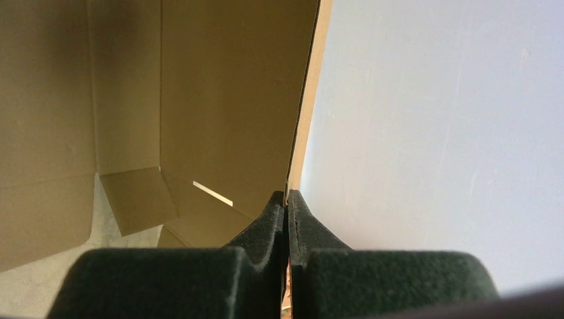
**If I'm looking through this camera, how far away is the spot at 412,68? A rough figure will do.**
45 cm

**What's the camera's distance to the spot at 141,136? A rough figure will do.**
26 cm

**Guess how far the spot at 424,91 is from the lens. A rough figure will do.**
45 cm

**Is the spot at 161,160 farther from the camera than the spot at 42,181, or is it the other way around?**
the spot at 161,160

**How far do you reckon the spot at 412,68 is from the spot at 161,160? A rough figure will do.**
39 cm

